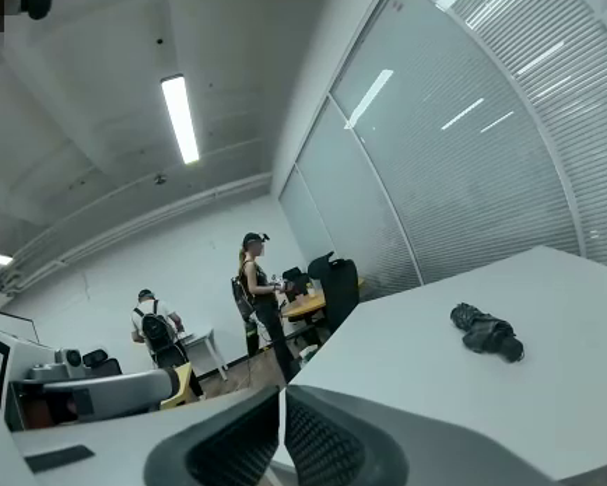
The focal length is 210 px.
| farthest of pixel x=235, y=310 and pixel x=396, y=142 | pixel x=235, y=310 |
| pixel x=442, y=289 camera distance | 0.80 m |
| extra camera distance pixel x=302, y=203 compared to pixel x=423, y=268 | 1.32 m |
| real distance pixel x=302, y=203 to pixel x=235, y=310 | 1.82 m |
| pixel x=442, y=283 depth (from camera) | 0.86 m |
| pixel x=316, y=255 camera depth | 2.92 m |
